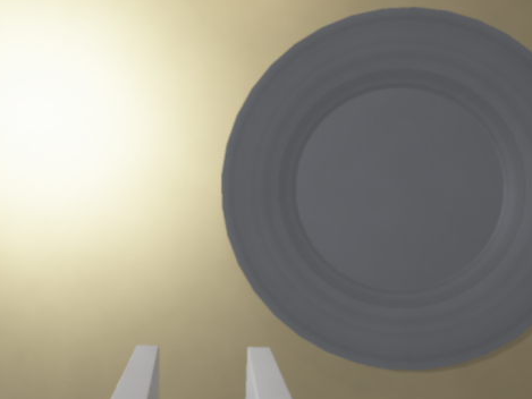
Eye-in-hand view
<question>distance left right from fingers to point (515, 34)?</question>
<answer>Roughly 197 mm right for point (515, 34).</answer>
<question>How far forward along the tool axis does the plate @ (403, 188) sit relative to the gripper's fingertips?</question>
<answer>Around 231 mm forward.</answer>
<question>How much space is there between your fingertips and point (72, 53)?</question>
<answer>Looks like 309 mm.</answer>
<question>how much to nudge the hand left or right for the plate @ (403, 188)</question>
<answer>Should be 126 mm right.</answer>
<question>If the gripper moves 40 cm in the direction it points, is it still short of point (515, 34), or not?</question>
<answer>No.</answer>
